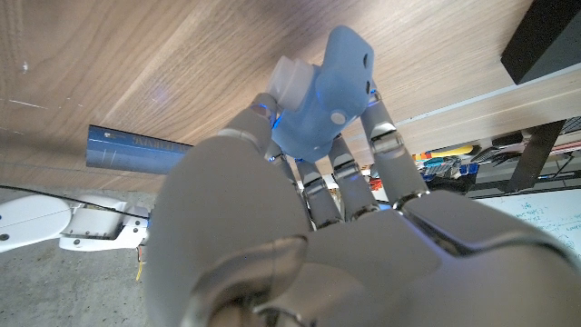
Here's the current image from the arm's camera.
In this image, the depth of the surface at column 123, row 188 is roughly 27.4 in.
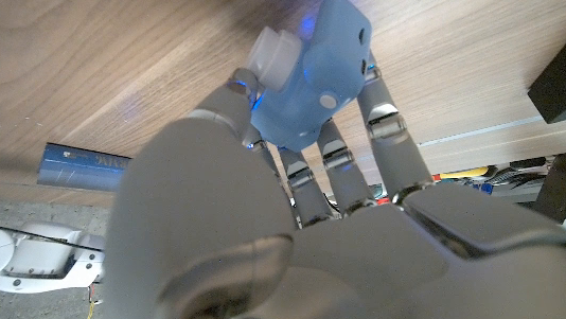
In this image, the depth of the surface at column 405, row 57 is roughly 7.7 in.
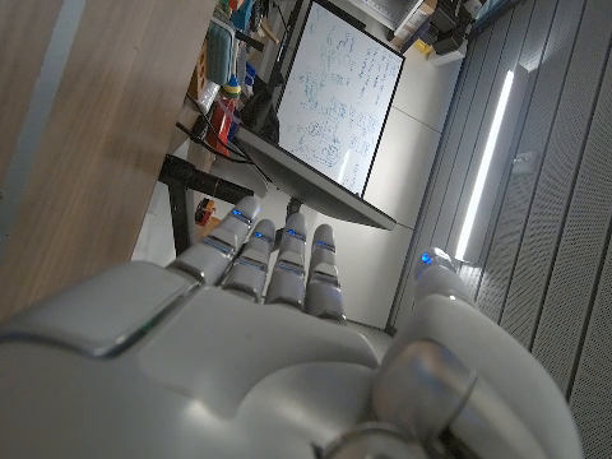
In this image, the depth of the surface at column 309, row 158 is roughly 80.7 in.
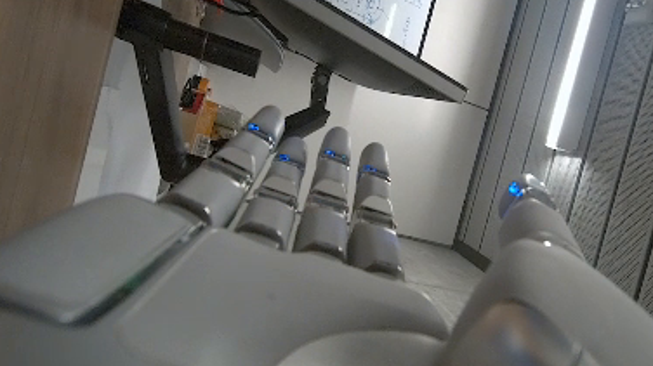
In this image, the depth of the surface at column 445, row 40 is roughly 89.5 in.
